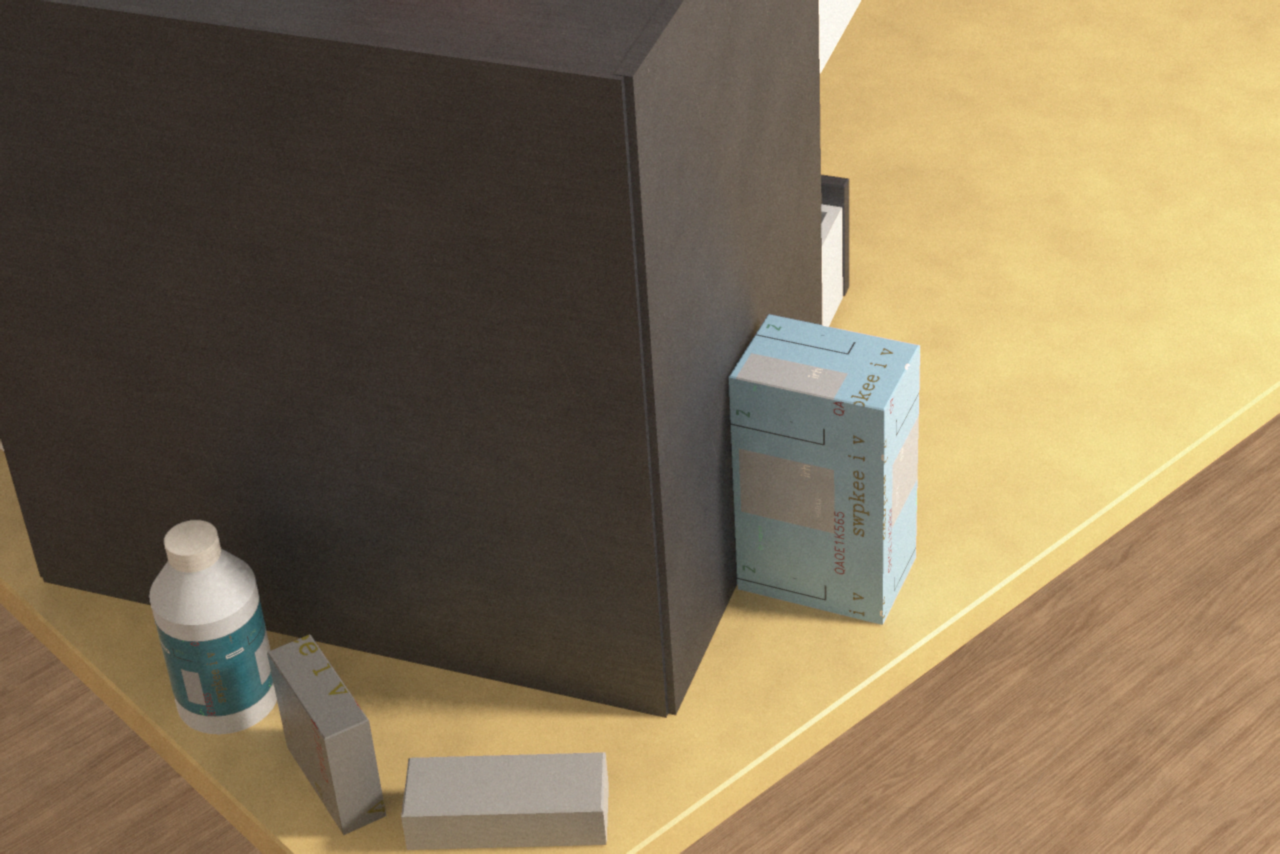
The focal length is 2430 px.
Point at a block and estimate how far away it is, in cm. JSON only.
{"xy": [506, 801], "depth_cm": 134.3}
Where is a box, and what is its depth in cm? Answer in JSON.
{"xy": [825, 466], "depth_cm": 141.6}
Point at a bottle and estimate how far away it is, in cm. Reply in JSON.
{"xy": [212, 633], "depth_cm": 138.7}
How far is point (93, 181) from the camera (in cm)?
131.5
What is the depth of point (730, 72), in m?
1.307
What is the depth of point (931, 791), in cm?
242.0
